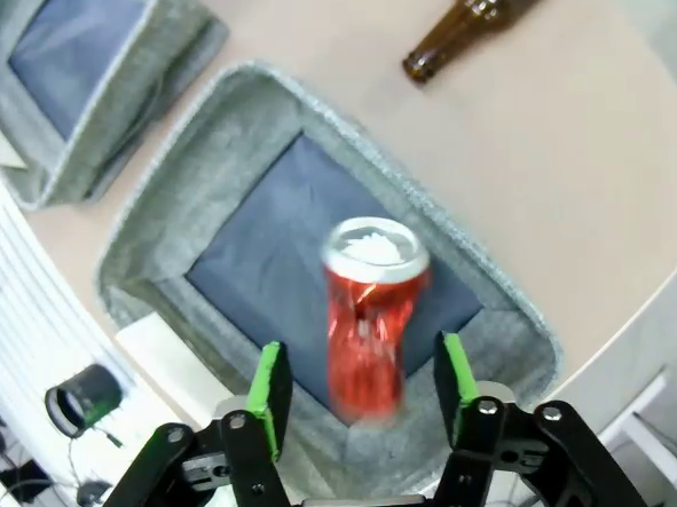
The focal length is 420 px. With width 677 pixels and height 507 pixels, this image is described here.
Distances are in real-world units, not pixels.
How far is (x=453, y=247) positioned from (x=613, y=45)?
25.6 centimetres

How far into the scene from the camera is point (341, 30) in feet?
1.065

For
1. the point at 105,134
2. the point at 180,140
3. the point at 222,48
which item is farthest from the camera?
the point at 222,48

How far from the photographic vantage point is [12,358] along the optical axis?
570 millimetres

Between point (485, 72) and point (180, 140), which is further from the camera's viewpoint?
point (485, 72)

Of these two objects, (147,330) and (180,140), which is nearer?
(180,140)

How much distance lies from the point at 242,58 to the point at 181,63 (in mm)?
54

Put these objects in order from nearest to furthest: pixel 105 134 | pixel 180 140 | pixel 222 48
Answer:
1. pixel 180 140
2. pixel 105 134
3. pixel 222 48

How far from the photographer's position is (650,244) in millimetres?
309

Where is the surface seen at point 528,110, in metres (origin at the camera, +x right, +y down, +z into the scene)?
(0.160, -0.122, 0.313)

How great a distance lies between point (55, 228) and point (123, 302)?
0.163 m

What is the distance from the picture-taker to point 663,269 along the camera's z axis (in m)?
0.310

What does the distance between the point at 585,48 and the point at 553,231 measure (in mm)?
176

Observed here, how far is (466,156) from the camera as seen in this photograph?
324mm

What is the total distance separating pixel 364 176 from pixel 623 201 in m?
0.234

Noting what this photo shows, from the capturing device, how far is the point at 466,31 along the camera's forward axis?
286 mm

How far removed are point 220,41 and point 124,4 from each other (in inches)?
5.31

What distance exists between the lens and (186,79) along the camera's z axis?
1.101ft

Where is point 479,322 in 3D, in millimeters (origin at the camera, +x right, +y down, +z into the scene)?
(114, 56, 322)

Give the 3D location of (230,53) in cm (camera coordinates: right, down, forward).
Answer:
(-9.8, -18.1, 33.8)

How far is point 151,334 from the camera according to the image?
305 mm

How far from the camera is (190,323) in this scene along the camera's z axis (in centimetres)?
35.5

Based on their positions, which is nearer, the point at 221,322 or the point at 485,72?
the point at 485,72
